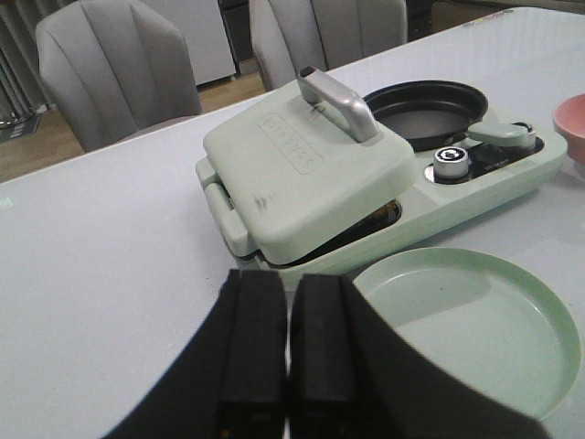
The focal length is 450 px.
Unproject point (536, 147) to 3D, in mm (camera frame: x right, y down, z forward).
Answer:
(253, -54, 470)

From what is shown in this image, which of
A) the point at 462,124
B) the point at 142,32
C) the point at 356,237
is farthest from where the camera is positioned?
the point at 142,32

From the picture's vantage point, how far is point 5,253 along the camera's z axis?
62.0 cm

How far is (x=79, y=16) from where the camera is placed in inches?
60.59

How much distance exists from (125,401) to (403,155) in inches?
12.60

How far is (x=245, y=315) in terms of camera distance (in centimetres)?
9.3

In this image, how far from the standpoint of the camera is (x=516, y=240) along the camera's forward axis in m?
0.45

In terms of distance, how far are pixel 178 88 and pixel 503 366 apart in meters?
1.53

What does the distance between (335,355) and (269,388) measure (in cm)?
1.6

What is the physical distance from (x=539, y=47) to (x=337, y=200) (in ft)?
2.23

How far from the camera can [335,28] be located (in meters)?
1.39

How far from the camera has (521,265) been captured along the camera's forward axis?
1.399 feet

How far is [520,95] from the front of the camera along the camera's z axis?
70.0 centimetres

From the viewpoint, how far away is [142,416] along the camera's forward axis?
0.209 ft

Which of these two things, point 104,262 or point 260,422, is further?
point 104,262

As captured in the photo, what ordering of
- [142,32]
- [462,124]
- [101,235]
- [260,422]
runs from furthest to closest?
[142,32] > [101,235] > [462,124] > [260,422]

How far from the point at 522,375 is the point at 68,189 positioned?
0.69 m

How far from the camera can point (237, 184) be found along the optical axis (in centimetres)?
45.9

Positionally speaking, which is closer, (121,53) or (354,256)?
(354,256)

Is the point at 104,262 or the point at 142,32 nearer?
the point at 104,262

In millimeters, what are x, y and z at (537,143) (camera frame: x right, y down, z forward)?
(258, -59, 476)

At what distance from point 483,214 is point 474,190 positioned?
0.07 meters

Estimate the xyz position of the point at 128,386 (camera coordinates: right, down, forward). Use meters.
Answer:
(-0.146, 0.166, 0.401)
